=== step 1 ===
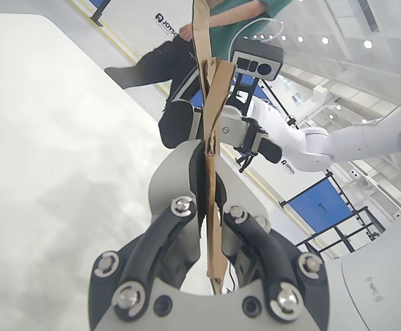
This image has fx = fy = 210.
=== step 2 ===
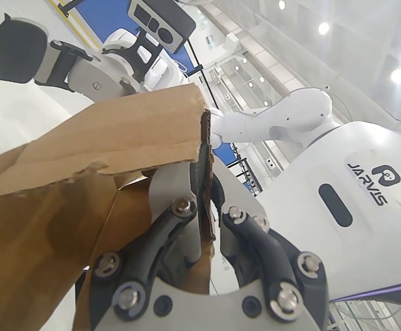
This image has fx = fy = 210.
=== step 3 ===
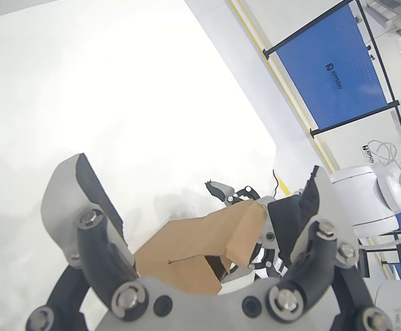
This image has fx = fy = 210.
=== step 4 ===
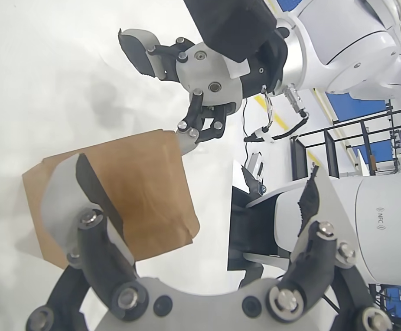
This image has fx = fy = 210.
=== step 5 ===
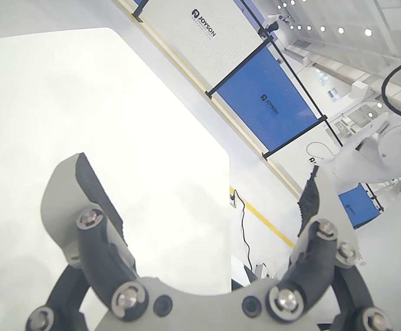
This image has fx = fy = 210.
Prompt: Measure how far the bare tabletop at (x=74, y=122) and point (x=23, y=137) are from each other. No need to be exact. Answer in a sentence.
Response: A straight line from the bare tabletop at (x=74, y=122) to point (x=23, y=137) would be 9 centimeters long.

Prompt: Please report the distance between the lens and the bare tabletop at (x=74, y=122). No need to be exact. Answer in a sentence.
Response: The bare tabletop at (x=74, y=122) has a depth from the camera of 35 centimeters.

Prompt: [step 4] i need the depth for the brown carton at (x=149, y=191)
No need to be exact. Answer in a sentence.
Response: In camera coordinates, the brown carton at (x=149, y=191) has a depth of 15 centimeters.

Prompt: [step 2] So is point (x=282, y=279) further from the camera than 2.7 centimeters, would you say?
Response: Yes

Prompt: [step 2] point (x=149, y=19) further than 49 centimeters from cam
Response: No

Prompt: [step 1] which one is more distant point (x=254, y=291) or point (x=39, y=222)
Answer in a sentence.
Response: Ranking point (x=254, y=291) and point (x=39, y=222) by depth, the farther comes out as point (x=39, y=222).

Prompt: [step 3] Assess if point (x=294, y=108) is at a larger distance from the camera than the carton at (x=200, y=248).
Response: Yes

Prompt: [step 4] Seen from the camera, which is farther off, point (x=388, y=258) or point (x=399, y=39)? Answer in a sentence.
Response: Between point (x=388, y=258) and point (x=399, y=39), the more distant from the lens is point (x=388, y=258).

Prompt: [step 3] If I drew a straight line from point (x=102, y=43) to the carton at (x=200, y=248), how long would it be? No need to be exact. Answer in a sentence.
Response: The direct distance between point (x=102, y=43) and the carton at (x=200, y=248) works out to 34 centimeters.

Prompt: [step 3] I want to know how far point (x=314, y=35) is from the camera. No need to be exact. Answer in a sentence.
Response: From the lens, point (x=314, y=35) is about 232 centimeters away.

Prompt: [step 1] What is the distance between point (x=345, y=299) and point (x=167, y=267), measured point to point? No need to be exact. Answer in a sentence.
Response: As the crow flies, point (x=345, y=299) to point (x=167, y=267) is 41 centimeters.

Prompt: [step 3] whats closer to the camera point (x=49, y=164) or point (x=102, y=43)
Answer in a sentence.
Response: Between point (x=49, y=164) and point (x=102, y=43), the one more in the foreground is point (x=49, y=164).

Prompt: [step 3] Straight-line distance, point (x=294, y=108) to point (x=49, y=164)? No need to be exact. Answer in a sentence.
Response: The distance from point (x=294, y=108) to point (x=49, y=164) is 321 centimeters.

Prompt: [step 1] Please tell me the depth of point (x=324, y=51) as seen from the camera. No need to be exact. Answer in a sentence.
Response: The distance between the lens and point (x=324, y=51) is 546 centimeters.

